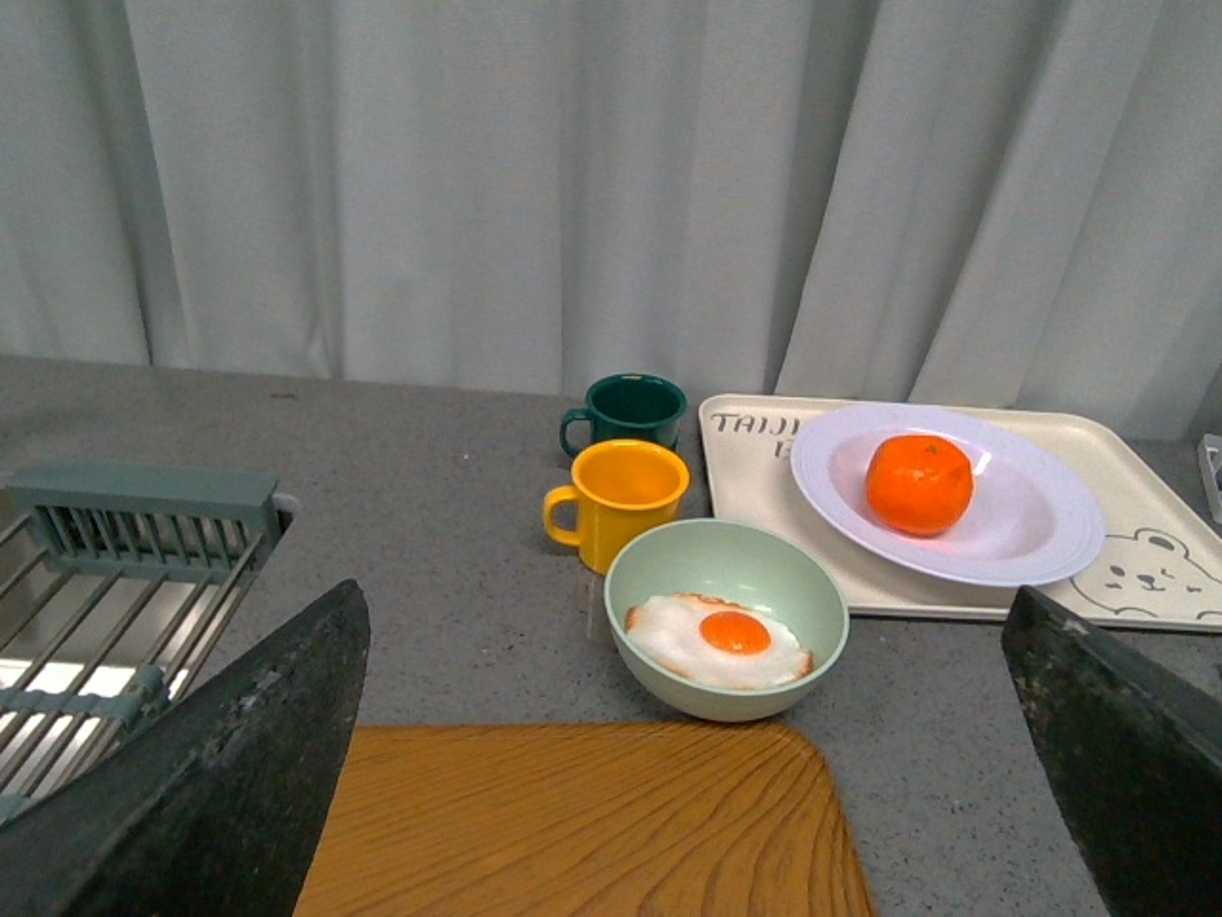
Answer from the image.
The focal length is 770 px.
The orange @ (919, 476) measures 73 millimetres across.
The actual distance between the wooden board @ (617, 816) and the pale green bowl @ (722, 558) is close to 179 millimetres.
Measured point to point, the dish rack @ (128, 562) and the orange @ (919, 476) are 604 millimetres apart.
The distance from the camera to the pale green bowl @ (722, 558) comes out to 486 millimetres.
